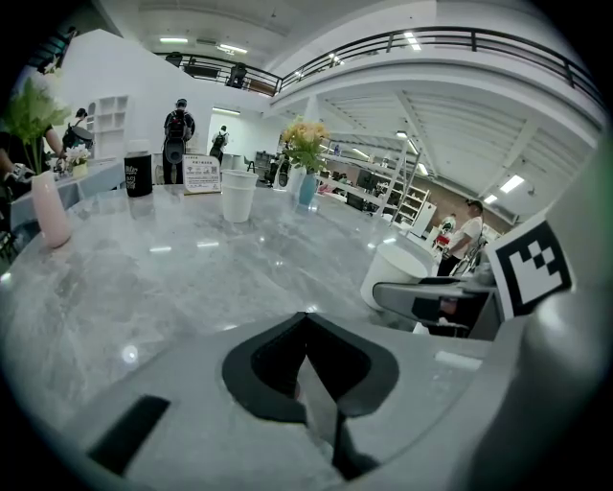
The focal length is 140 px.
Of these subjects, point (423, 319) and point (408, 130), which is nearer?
point (423, 319)

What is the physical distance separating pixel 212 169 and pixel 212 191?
7.1cm

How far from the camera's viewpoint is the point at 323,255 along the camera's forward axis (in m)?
0.265

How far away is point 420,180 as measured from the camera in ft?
14.760

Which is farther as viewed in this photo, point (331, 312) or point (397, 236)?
point (397, 236)

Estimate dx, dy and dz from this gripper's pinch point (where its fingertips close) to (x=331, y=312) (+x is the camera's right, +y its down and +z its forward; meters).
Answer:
(0.022, 0.030, 0.050)

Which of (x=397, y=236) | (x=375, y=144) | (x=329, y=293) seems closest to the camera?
(x=329, y=293)

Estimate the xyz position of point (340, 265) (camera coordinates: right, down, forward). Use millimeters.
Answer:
(60, 42, 251)

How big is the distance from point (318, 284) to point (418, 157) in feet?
8.217

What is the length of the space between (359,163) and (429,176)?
15.289 feet

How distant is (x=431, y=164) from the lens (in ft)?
11.305

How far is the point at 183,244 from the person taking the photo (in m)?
0.183

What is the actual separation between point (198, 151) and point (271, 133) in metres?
2.980

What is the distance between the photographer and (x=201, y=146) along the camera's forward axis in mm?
2232

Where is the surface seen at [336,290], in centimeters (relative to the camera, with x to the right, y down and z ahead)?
(4.2, 6.8, 19.6)

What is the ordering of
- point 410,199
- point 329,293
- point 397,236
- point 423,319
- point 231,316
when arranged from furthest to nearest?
point 410,199
point 397,236
point 329,293
point 231,316
point 423,319

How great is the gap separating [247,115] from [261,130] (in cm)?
68.5

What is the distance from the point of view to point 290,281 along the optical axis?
0.187m

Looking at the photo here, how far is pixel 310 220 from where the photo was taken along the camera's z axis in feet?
1.359

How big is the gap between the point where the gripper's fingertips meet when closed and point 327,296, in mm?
75

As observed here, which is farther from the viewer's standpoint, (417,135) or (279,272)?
(417,135)

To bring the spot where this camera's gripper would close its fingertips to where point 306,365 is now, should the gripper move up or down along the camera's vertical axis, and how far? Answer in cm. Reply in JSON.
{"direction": "down", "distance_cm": 6.2}

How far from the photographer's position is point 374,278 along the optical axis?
0.549 feet

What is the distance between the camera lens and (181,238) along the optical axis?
0.192 meters

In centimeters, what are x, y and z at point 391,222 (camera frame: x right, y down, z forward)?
(133.3, -29.5, 209.2)

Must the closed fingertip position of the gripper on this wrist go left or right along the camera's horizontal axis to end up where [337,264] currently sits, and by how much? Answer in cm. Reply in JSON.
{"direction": "right", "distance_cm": 4.7}

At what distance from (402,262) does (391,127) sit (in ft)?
14.691
